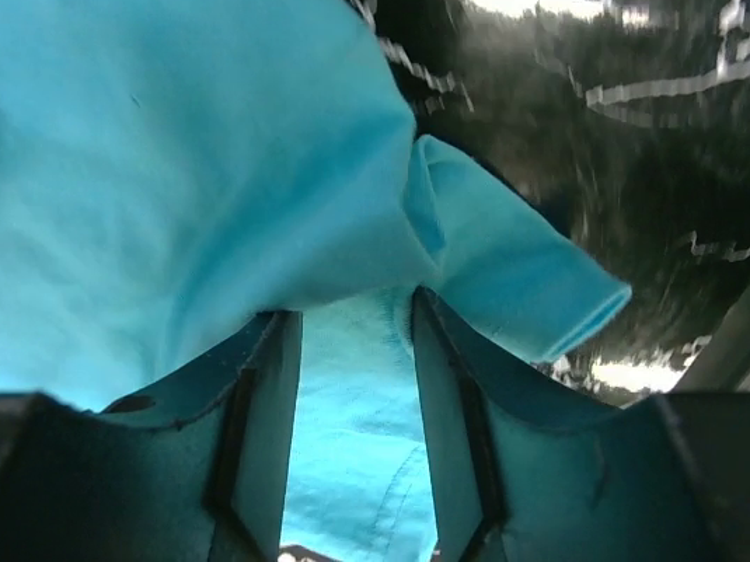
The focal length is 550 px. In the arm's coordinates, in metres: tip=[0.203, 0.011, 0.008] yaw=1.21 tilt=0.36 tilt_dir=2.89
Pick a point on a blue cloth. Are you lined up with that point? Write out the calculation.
Blue cloth: pixel (163, 147)
Where the gripper would land: (356, 303)
Offset right in the image ≈ -0.044 m
Offset up in the image ≈ 0.044 m
Image right, in the arm's axes = (cos(yaw), sin(yaw)) = (cos(1.21), sin(1.21)) = (0.353, 0.936)
Image up, in the arm's axes = (-sin(yaw), cos(yaw)) = (-0.936, 0.353)
Move = offset right * image right + offset up * image up = -0.044 * (0.353, 0.936) + 0.044 * (-0.936, 0.353) = (-0.057, -0.026) m
Target = tip + move = (0.203, 0.011) + (-0.057, -0.026) = (0.146, -0.015) m
Length of the move = sqrt((-0.057)^2 + (-0.026)^2) = 0.063 m
Lined up (within 0.02 m)? 0.063 >= 0.02, so no
